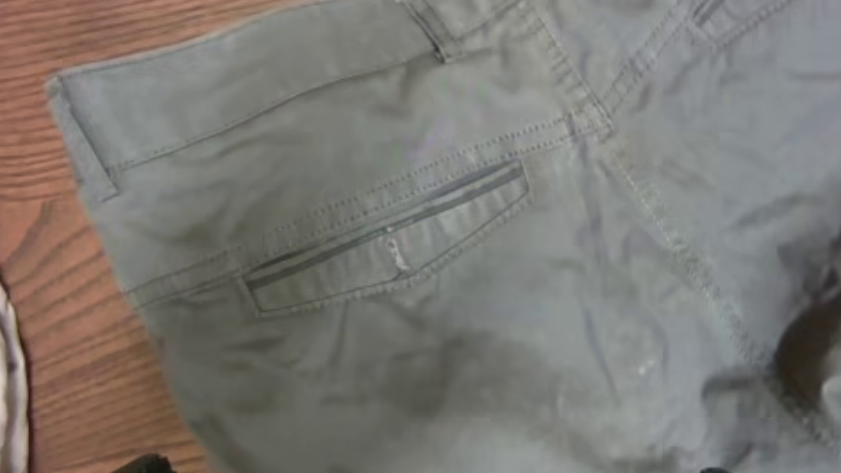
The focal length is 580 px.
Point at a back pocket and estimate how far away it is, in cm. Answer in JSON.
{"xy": [384, 256], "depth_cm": 27.5}
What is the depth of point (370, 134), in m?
0.267
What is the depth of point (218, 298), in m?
0.270
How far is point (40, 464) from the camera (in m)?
0.272
